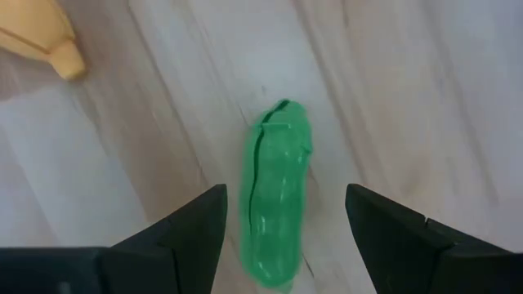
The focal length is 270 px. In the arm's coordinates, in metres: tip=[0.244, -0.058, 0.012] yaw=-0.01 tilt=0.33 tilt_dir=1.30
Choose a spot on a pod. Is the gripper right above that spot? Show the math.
Pod: at (274, 196)
Where the gripper would land: (286, 194)
Offset right in the picture ≈ -0.006 m
Offset up in the picture ≈ -0.001 m
Picture right, in the arm's axes = (cos(yaw), sin(yaw)) = (cos(-0.01), sin(-0.01)) = (1.000, -0.010)
Picture up, in the arm's axes = (-sin(yaw), cos(yaw)) = (0.010, 1.000)
Move = offset right · picture right + offset up · picture up = -0.006 · (1.000, -0.010) + (-0.001) · (0.010, 1.000) = (-0.006, -0.001) m
Target = tip + move = (0.244, -0.058) + (-0.006, -0.001) = (0.238, -0.059) m
Distance to move = √((-0.006)² + (-0.001)²) = 0.006 m
Lined up (within 0.02 m)? 0.006 < 0.02, so yes
